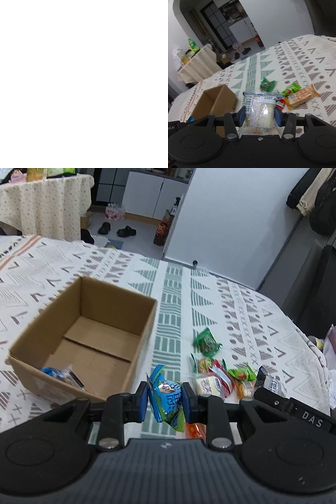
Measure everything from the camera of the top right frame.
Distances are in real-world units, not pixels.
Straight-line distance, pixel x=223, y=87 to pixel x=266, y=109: 9.8 inches.
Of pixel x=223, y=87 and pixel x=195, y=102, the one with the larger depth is pixel x=195, y=102.
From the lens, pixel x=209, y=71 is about 39.4 inches away.
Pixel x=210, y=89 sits 15.6 inches from the camera.
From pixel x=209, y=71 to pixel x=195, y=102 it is 17.4 inches.
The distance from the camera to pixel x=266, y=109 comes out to 5.0 inches.
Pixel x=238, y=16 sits 90.0 inches from the camera.
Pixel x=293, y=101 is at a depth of 9.5 inches.
